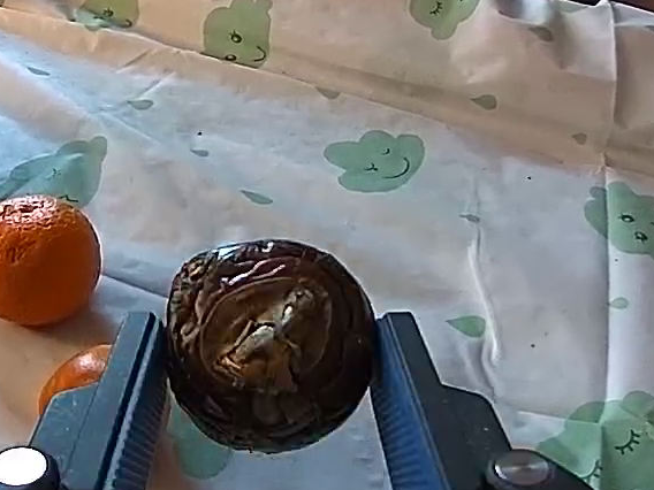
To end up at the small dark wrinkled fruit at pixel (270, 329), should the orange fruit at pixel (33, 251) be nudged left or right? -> Right.
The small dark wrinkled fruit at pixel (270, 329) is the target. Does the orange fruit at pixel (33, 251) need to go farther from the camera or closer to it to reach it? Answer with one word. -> Closer.
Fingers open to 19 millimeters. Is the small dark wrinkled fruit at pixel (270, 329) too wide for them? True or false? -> True.
